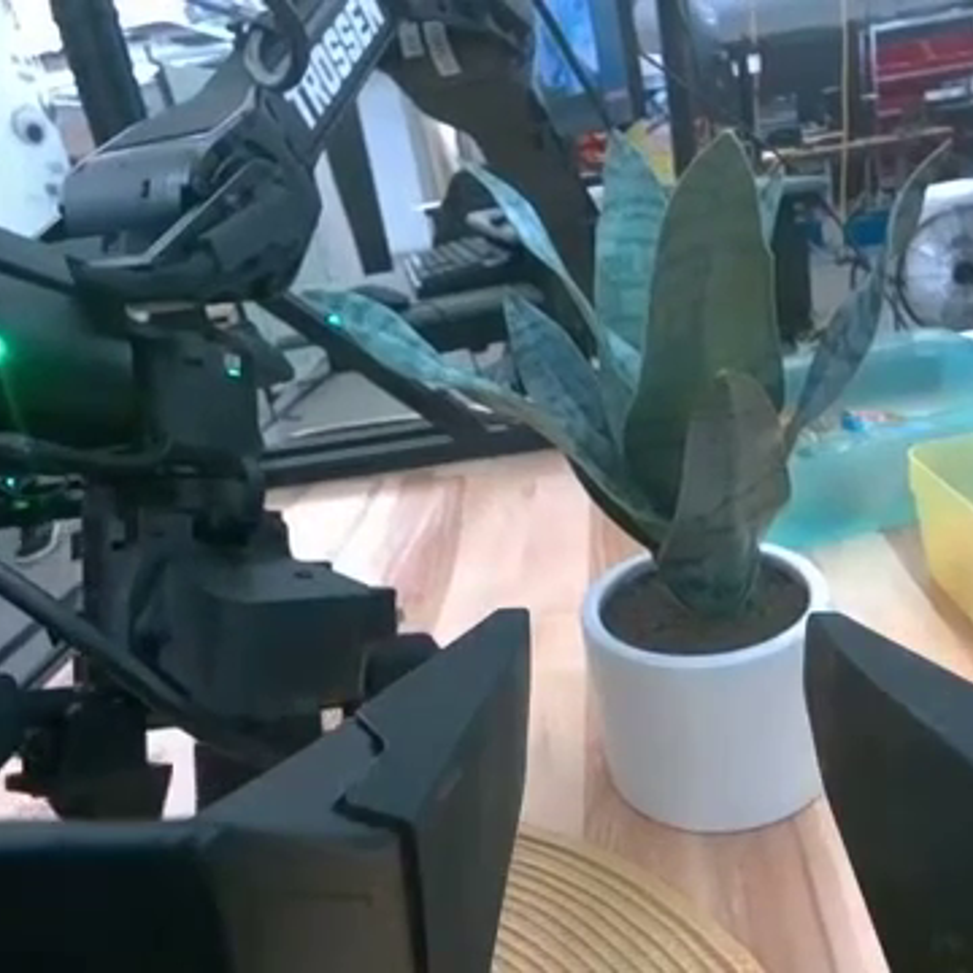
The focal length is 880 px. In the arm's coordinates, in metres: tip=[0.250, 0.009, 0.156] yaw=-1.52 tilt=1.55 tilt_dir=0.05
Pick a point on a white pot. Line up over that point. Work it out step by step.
White pot: pixel (706, 728)
Going straight down, the gripper lands: below the image
Error right in the image ≈ 0.015 m
Error up in the image ≈ 0.155 m
Image right, in the arm's axes = (cos(yaw), sin(yaw)) = (cos(-1.52), sin(-1.52)) = (0.051, -0.999)
Image up, in the arm's axes = (-sin(yaw), cos(yaw)) = (0.999, 0.051)
Move = error right · image right + error up · image up = 0.015 · (0.051, -0.999) + 0.155 · (0.999, 0.051) = (0.156, -0.007) m
New position = tip + move = (0.250, 0.009) + (0.156, -0.007) = (0.406, 0.002) m
Distance to move = √(0.156² + (-0.007)²) = 0.156 m
Already lined up (within 0.02 m)? 0.156 ≥ 0.02, so no
